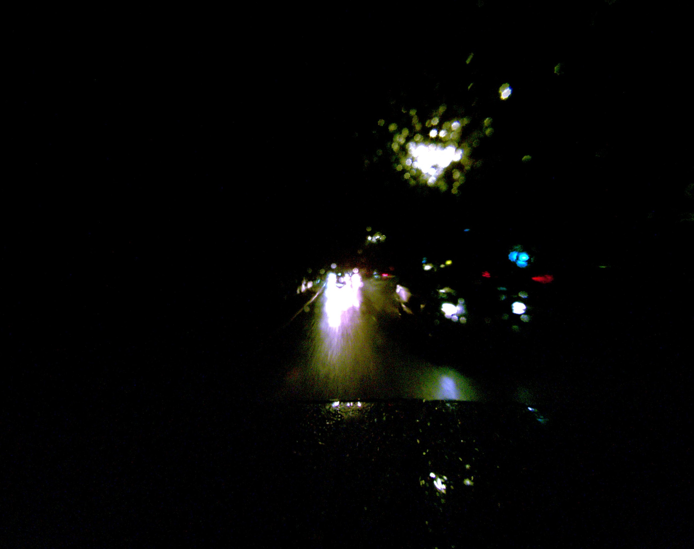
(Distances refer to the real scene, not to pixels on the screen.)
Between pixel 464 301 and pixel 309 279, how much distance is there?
18.2 meters

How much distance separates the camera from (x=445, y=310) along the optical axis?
5718 mm

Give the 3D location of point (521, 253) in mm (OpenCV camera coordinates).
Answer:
(16344, -2217, 22969)

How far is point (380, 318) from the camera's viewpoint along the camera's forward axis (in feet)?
28.6

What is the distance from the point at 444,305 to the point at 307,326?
428 centimetres

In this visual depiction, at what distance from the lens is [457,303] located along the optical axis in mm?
5538

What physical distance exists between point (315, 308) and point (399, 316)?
443cm

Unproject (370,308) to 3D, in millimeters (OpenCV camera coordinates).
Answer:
(992, 1447, 11129)

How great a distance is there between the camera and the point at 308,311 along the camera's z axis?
11.2 m

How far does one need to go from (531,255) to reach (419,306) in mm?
22545

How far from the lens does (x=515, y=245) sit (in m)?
23.2

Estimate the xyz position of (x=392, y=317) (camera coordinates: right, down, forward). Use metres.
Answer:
(1.61, 1.46, 8.77)

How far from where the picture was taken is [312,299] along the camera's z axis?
49.2 feet

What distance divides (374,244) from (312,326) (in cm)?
4734

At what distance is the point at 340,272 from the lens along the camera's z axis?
3247 centimetres

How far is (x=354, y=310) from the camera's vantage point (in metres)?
10.7

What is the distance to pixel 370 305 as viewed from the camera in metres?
12.4
